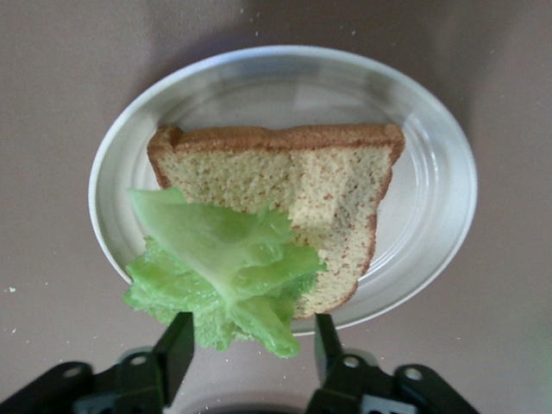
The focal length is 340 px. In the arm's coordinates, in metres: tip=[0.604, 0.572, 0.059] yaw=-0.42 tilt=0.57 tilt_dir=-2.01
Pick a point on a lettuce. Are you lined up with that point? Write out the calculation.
Lettuce: pixel (228, 266)
Where the gripper would land: (256, 324)
Error right in the image ≈ -0.012 m
Error up in the image ≈ 0.026 m
Image right, in the arm's axes = (cos(yaw), sin(yaw)) = (cos(-0.42), sin(-0.42)) = (0.913, -0.408)
Image up, in the arm's axes = (-sin(yaw), cos(yaw)) = (0.408, 0.913)
Move = error right × image right + error up × image up = -0.012 × (0.913, -0.408) + 0.026 × (0.408, 0.913) = (0.000, 0.029) m
Goal = tip + move = (0.604, 0.572) + (0.000, 0.029) = (0.604, 0.601) m
Distance to move = √(0.000² + 0.029²) = 0.029 m
Lined up (within 0.02 m)? 0.029 ≥ 0.02, so no
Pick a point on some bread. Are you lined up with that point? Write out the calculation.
Bread: pixel (324, 174)
Where the gripper would land: (256, 324)
Error right in the image ≈ 0.034 m
Error up in the image ≈ 0.059 m
Image right, in the arm's axes = (cos(yaw), sin(yaw)) = (cos(-0.42), sin(-0.42)) = (0.913, -0.408)
Image up, in the arm's axes = (-sin(yaw), cos(yaw)) = (0.408, 0.913)
Move = error right × image right + error up × image up = 0.034 × (0.913, -0.408) + 0.059 × (0.408, 0.913) = (0.055, 0.040) m
Goal = tip + move = (0.604, 0.572) + (0.055, 0.040) = (0.659, 0.612) m
Distance to move = √(0.055² + 0.040²) = 0.068 m
Lined up (within 0.02 m)? 0.068 ≥ 0.02, so no
